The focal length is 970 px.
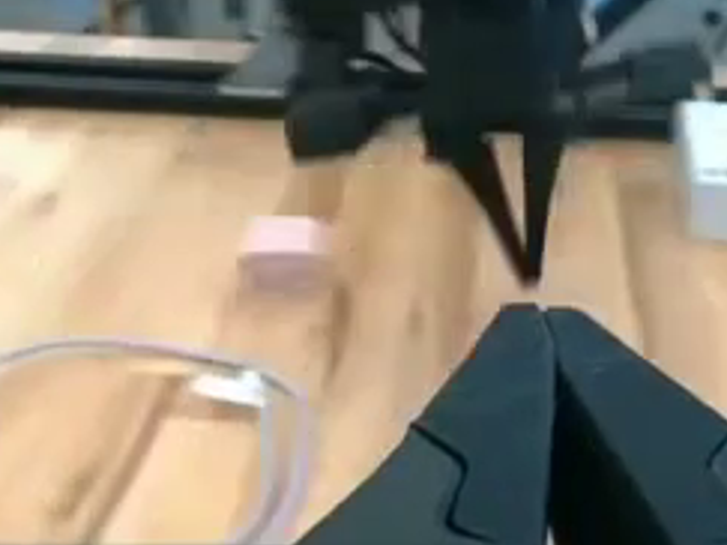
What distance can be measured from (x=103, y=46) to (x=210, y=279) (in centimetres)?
43.7

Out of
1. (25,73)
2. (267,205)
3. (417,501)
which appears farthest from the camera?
(25,73)

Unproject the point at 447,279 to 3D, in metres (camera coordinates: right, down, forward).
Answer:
(0.049, 0.004, 0.562)

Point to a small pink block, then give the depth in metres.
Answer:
(279, 253), 0.537 metres

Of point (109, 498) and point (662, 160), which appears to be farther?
point (662, 160)

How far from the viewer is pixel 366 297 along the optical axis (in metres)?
0.545

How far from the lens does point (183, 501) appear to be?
16.42 inches

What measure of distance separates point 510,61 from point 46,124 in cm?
47.8

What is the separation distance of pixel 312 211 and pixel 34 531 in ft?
0.942

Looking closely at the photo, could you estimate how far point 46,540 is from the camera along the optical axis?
1.323ft

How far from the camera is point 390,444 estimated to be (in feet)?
1.452

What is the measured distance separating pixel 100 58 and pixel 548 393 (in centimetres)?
83.4

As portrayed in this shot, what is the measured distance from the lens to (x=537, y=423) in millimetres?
76

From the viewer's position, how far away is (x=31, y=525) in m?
0.410

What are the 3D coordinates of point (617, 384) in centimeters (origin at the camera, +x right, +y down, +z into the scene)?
(2.2, 1.0, 8.3)

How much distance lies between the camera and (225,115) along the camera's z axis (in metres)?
0.778

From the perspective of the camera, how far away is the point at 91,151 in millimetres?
717

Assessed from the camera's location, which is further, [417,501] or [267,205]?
[267,205]
